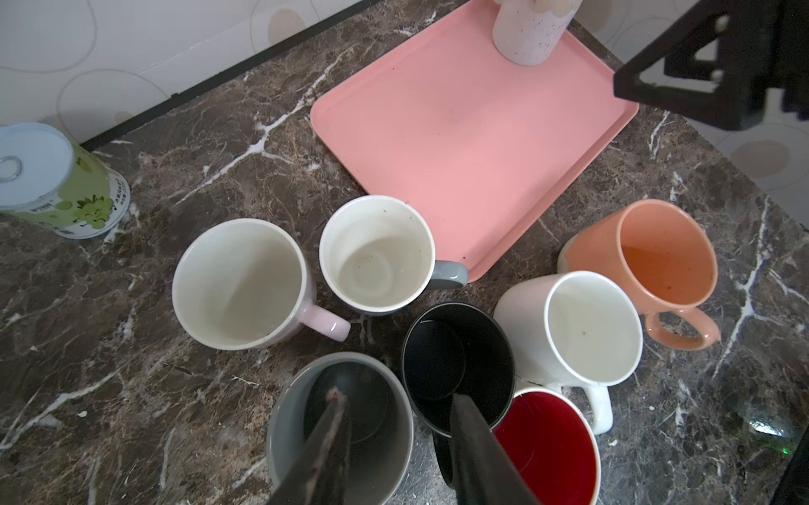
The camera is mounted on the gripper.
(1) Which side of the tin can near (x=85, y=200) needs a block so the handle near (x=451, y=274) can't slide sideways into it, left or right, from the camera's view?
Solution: right
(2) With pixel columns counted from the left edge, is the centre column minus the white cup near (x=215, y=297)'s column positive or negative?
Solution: positive
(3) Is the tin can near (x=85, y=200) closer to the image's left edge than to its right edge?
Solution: yes
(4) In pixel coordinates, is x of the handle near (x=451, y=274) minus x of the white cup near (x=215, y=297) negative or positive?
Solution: positive
